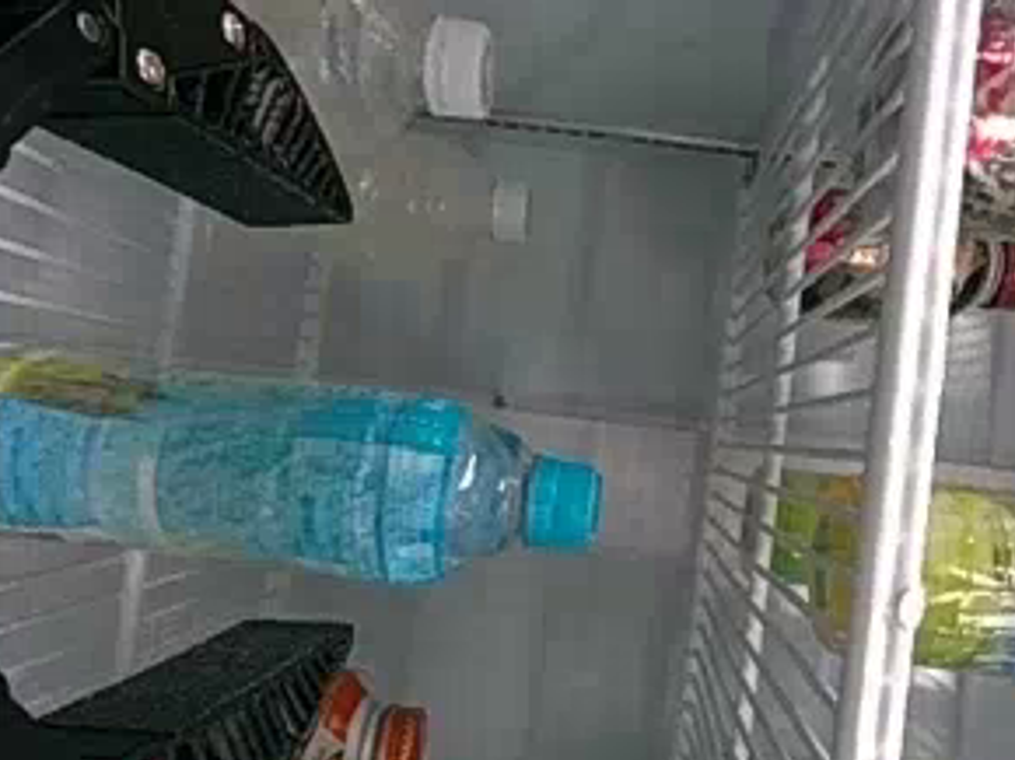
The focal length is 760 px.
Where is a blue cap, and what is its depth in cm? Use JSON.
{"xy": [565, 495], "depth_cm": 25.0}
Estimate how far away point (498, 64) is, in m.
0.431
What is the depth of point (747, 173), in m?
0.517
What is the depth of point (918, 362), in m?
0.177
